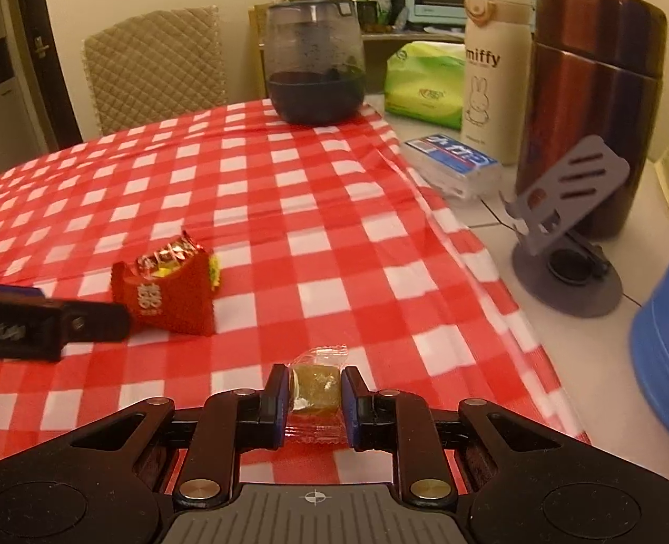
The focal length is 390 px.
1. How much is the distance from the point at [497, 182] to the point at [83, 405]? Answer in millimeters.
357 mm
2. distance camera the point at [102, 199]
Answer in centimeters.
37.3 cm
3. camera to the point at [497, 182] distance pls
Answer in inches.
12.8 in
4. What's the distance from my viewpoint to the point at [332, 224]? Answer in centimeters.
29.6 cm
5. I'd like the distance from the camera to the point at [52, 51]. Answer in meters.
2.146 m
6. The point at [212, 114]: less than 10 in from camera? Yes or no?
no
